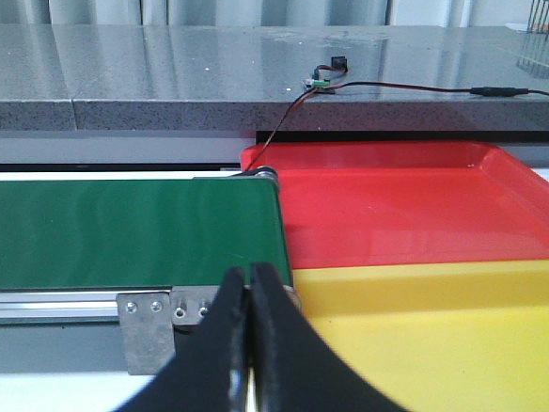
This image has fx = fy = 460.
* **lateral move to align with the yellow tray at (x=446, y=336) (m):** 0.14 to the right
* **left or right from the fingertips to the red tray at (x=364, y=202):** right
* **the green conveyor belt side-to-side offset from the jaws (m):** 0.13 to the left
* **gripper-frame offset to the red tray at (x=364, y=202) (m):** 0.13 to the right, 0.14 down, 0.38 forward
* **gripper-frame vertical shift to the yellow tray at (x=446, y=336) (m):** 0.16 down
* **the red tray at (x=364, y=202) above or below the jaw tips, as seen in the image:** above
